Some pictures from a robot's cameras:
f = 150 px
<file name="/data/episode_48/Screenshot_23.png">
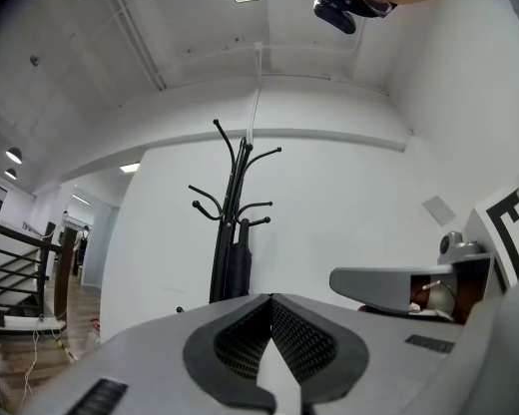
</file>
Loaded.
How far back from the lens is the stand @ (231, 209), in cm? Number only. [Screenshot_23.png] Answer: 50.1
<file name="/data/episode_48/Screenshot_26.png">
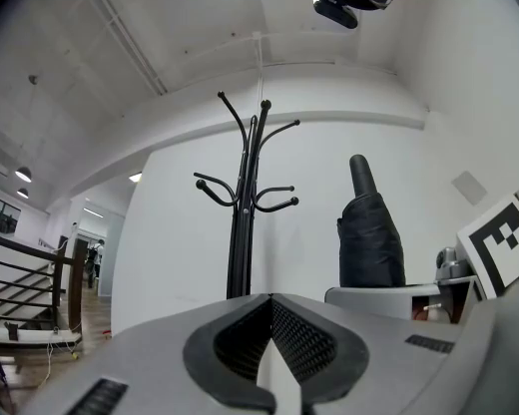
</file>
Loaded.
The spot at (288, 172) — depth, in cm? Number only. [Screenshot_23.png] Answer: 96.3
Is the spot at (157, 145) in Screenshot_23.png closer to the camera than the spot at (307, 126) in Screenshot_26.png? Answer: no
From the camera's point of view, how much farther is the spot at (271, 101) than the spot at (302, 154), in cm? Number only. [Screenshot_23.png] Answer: 24.3
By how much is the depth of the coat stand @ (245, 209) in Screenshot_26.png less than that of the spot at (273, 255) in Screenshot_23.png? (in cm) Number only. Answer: 37.2
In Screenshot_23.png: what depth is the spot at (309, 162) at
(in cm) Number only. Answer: 98.0
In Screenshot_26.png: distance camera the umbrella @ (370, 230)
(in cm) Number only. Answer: 12.0
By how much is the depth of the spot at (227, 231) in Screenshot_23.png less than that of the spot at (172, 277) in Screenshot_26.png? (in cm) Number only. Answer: 23.2
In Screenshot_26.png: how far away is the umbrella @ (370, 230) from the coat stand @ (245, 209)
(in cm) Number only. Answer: 28.6
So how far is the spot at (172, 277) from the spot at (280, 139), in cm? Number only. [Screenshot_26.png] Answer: 104.6
